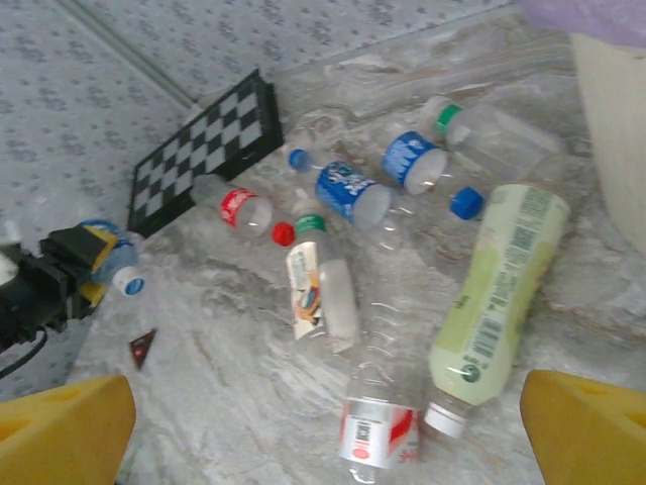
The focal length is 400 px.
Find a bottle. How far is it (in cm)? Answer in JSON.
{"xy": [249, 212], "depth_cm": 55.2}
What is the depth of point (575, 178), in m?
0.372
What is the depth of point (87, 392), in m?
0.079
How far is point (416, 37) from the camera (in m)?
0.580
